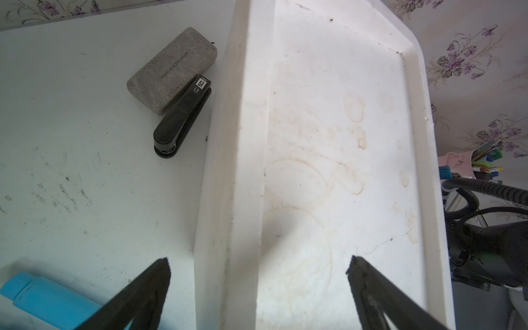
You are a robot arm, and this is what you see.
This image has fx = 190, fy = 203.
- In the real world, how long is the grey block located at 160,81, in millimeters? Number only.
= 161
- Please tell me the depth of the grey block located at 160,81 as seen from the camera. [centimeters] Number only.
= 30.9
